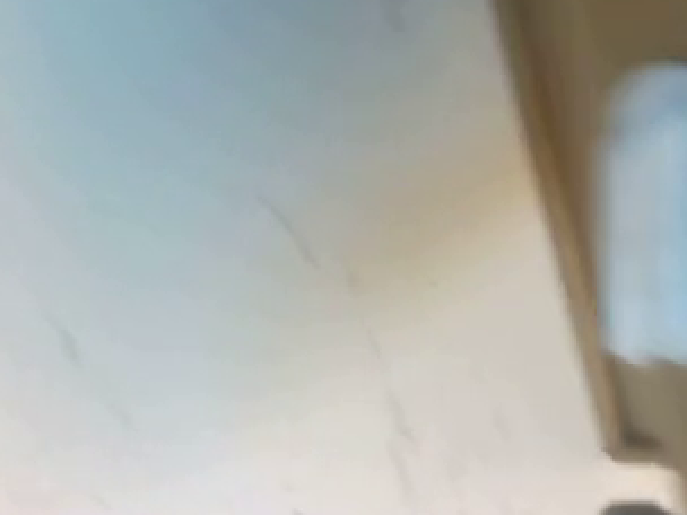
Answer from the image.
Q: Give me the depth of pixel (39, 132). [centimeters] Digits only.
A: 27.4
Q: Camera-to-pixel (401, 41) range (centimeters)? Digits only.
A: 36.1
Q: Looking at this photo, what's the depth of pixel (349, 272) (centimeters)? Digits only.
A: 34.0
